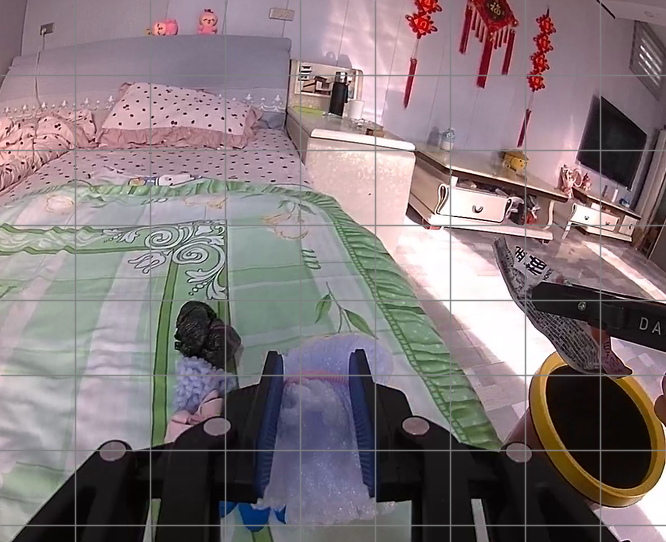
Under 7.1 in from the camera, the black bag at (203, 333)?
no
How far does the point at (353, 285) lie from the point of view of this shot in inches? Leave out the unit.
21.2
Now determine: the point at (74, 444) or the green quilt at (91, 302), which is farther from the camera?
green quilt at (91, 302)
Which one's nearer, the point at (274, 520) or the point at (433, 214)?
point at (274, 520)
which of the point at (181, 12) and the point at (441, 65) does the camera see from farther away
point at (441, 65)
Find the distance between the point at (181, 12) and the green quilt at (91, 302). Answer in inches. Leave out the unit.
86.9
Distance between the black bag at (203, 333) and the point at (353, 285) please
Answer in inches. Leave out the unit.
10.0
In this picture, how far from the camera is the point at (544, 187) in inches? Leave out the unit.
91.7
